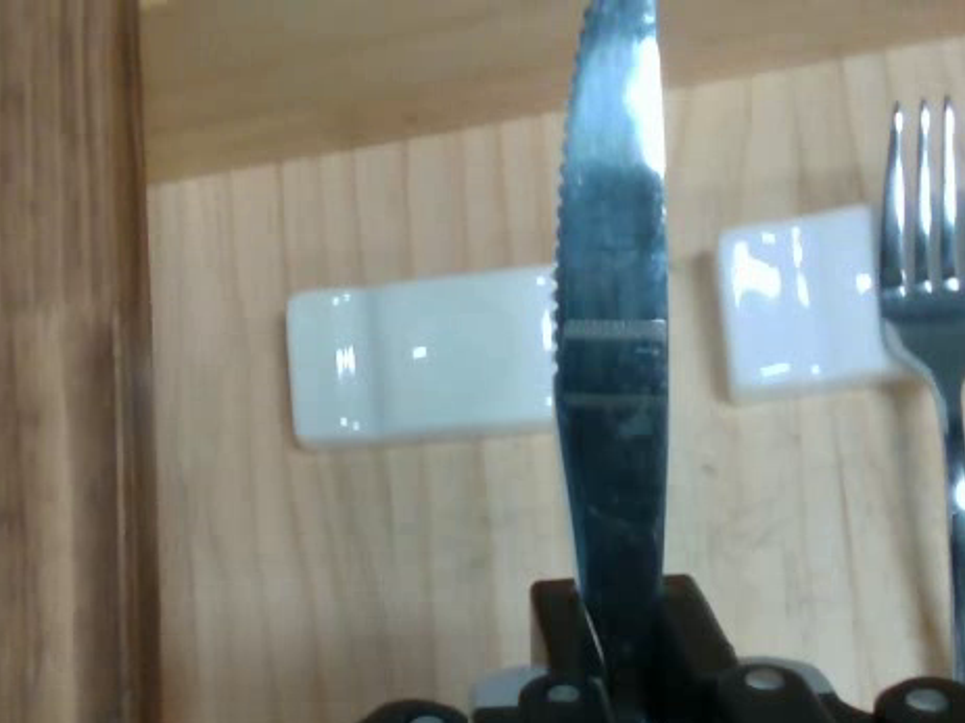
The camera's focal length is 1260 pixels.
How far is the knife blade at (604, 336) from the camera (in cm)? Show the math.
Real size ≈ 1.5 cm
Edges: (554, 336), (667, 336)
Apparent size = 667 − 554 = 113 px
Depth = focal length × real size ÷ apparent size = 1260 × 1.5 ÷ 113 = 16.7 cm
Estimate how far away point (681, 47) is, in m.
0.339
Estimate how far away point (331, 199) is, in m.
0.380
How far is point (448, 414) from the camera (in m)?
0.345
